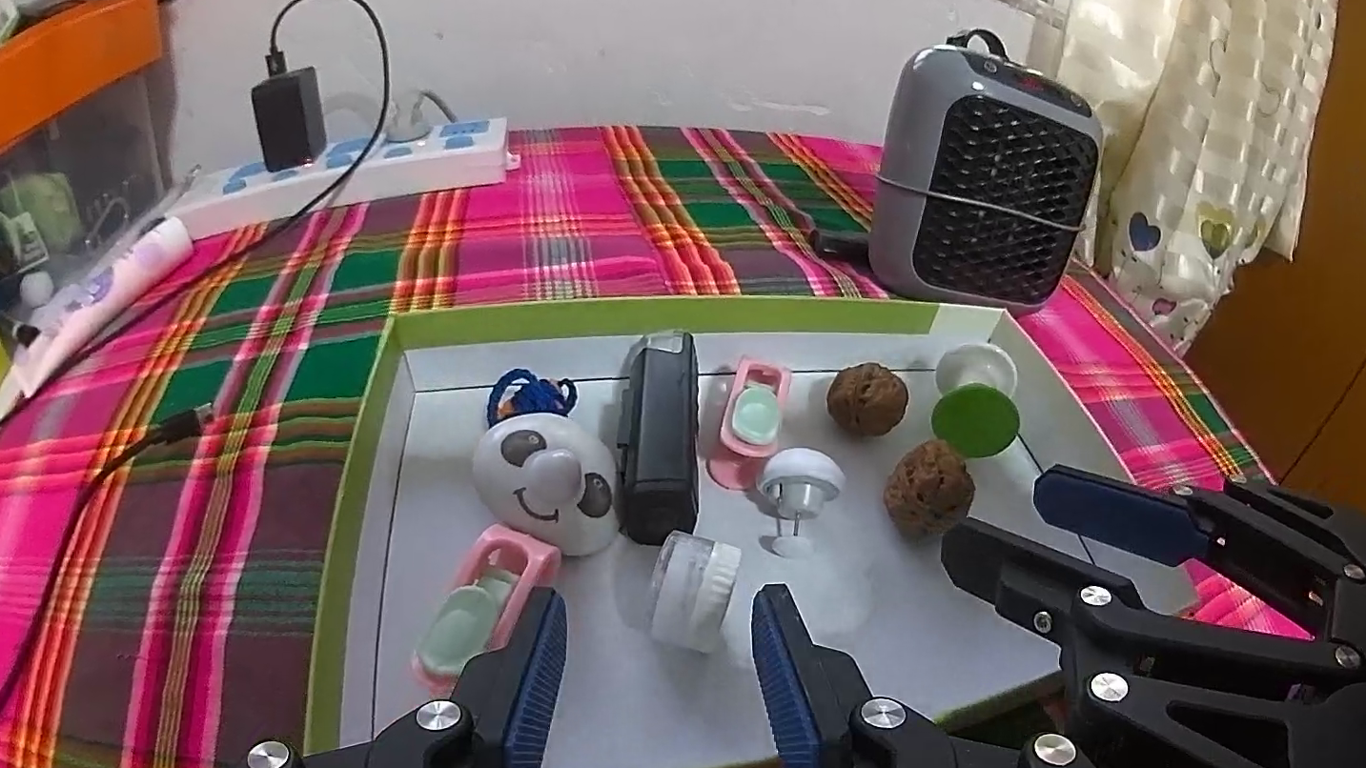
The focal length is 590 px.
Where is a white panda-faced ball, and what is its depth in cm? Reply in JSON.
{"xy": [543, 473], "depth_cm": 15.0}
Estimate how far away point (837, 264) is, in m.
0.288
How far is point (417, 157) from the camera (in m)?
0.308
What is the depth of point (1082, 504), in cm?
13.6
